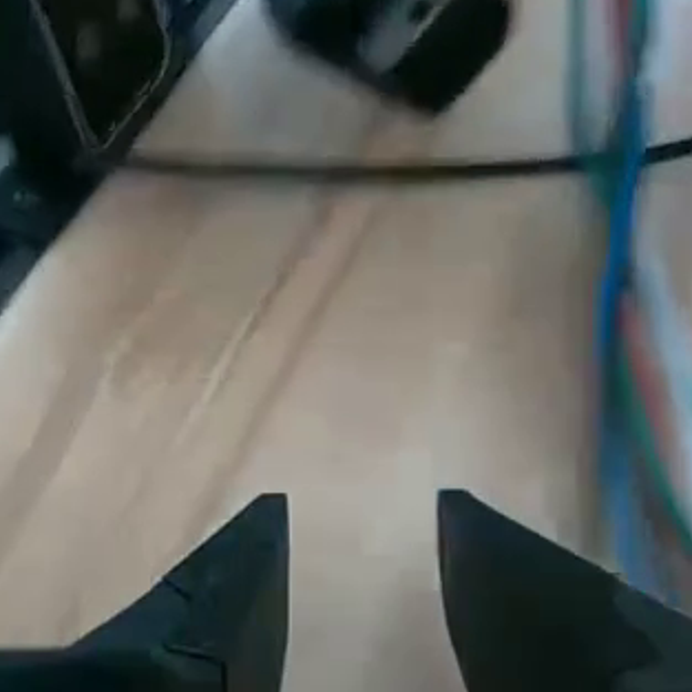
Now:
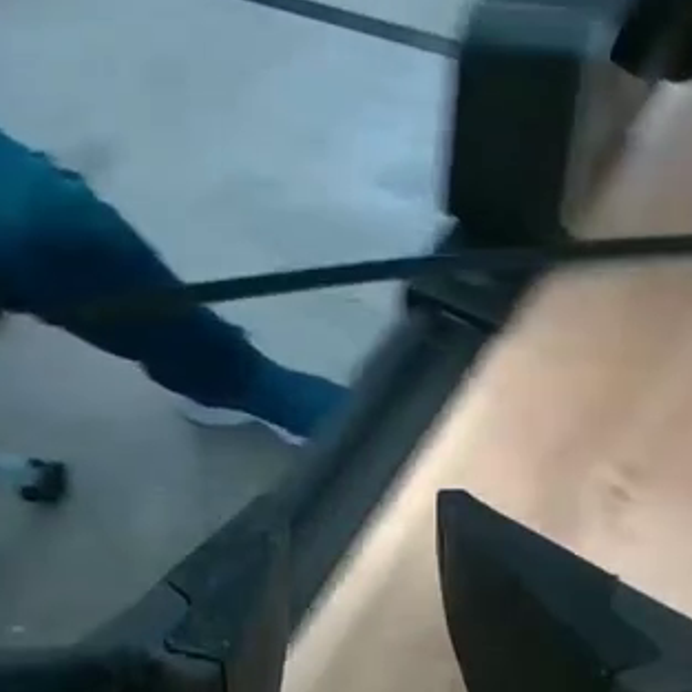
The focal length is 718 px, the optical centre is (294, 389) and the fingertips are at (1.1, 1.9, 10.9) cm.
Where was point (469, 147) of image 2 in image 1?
out of view
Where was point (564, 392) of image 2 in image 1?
[96, 287]
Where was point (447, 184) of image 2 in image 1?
out of view
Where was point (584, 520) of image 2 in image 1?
[98, 390]
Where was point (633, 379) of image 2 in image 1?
[155, 268]
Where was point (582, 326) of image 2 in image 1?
[118, 231]
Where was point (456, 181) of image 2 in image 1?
out of view
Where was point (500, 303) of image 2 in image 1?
[53, 222]
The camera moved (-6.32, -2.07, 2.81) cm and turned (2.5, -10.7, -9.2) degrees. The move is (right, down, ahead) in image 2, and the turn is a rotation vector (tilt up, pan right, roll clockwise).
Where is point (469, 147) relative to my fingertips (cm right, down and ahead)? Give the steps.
Same point in image 1: out of view, so can't triangulate
Depth by eye ~ 13.9 cm
Right of the camera = (x - centre x) * depth / focal length = (469 - 294) * 13.9 / 718 = 3.4 cm
Down from the camera = (y - centre y) * depth / focal length = (147 - 389) * 13.9 / 718 = -4.7 cm
From the fingertips = (right, down, depth) - fingertips = (3.4, -4.7, 13.9) - (1.1, 1.9, 10.9) = (2.3, -6.6, 3.0) cm
Between the fingers? no
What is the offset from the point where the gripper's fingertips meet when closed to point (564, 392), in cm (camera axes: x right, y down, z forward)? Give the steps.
Same point in image 1: (96, 287)
Lens distortion: small
Corrected for the turn = (96, 287) rotated by (-2.5, 10.7, 9.2) degrees = (250, 303)
Shift in x = 250 - 564 = -314 px
Pixels from centre = 250 - 294 = -44 px
Depth = (focal length * move right - pixels from centre * move ahead) / shift = (718 * (-6.32) - (-44) * 2.81) / (-314) = (-4537.76 - (-123.64)) / (-314) = -4414.12 / (-314) = 14.1 cm
Right of the camera = (x - centre x) * depth / focal length = (564 - 294) * 14.1 / 718 = 5.3 cm
Down from the camera = (y - centre y) * depth / focal length = (392 - 389) * 14.1 / 718 = 0.1 cm
From the fingertips = (right, down, depth) - fingertips = (5.3, 0.1, 14.1) - (1.1, 1.9, 10.9) = (4.2, -1.8, 3.2) cm
Between the fingers? no
